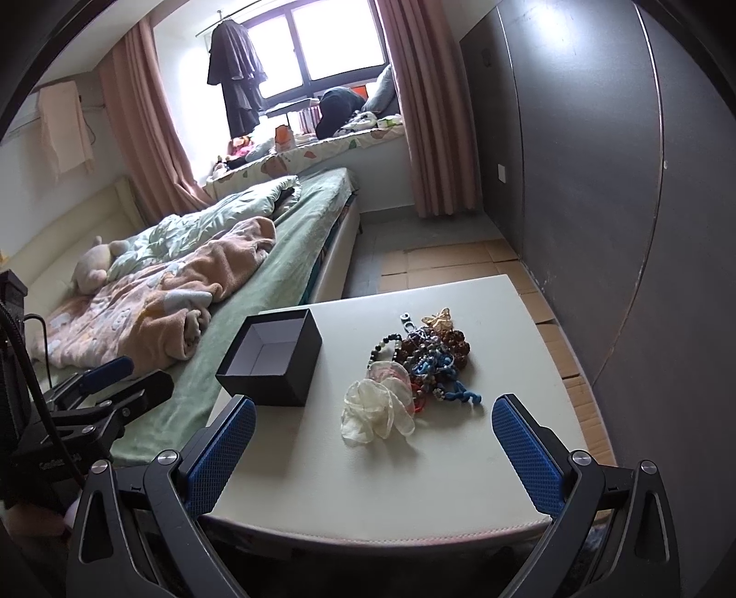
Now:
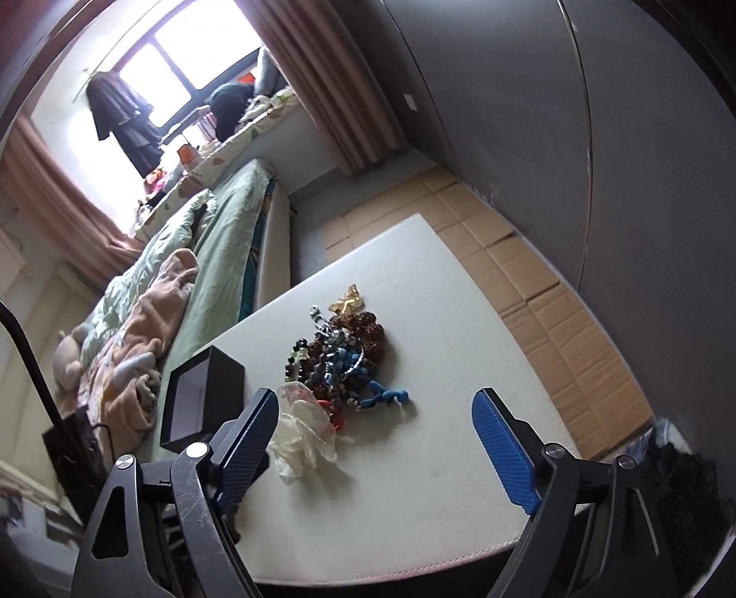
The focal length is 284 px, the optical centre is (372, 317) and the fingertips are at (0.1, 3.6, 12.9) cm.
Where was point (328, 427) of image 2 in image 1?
[411, 406]
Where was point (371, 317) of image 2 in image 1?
[462, 336]
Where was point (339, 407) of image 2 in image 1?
[424, 394]
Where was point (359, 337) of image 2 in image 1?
[450, 348]
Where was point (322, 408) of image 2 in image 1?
[411, 390]
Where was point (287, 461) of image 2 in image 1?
[362, 426]
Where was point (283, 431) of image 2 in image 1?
[368, 400]
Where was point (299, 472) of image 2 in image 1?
[370, 438]
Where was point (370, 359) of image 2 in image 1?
[456, 366]
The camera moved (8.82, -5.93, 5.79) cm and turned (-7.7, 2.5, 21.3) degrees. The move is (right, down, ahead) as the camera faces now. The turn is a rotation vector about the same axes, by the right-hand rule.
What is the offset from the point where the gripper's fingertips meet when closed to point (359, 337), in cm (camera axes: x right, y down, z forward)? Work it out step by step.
Same point in image 1: (450, 348)
Lens distortion: small
With the camera's turn undone = (450, 348) rotated by (7.7, -2.5, -21.3) degrees = (436, 283)
Parallax in x = 436 - 359 = 77 px
Pixels from centre = 436 - 372 = 64 px
Depth = (focal length × move right - pixels from centre × move ahead) / parallax = (284 × 8.82 - 64 × 5.79) / 77 = (2504.88 - 370.56) / 77 = 2134.32 / 77 = 27.7 cm
Right of the camera = (x - centre x) × depth / focal length = (359 - 372) × 27.7 / 284 = -1.3 cm
Down from the camera = (y - centre y) × depth / focal length = (337 - 317) × 27.7 / 284 = 2.0 cm
Offset = (right, down, depth) - fingertips = (-1.3, 2.0, 27.7) - (0.1, 3.6, 12.9) = (-1.4, -1.6, 14.8) cm
If I closed now, would that point be between the fingertips? no
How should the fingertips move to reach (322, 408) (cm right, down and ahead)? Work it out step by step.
Same point in image 1: (411, 390)
Lens distortion: small
With the camera's turn undone = (411, 390) rotated by (7.7, -2.5, -21.3) degrees = (414, 335)
Parallax in x = 414 - 322 = 92 px
Pixels from centre = 414 - 372 = 42 px
Depth = (focal length × move right - pixels from centre × move ahead) / parallax = (284 × 8.82 - 42 × 5.79) / 92 = (2504.88 - 243.18) / 92 = 2261.7 / 92 = 24.6 cm
Right of the camera ≈ -4.5 cm
Down from the camera ≈ 8.3 cm
Offset = (right, down, depth) - fingertips = (-4.5, 8.3, 24.6) - (0.1, 3.6, 12.9) = (-4.6, 4.7, 11.7) cm
If I closed now, would that point be between the fingertips? no
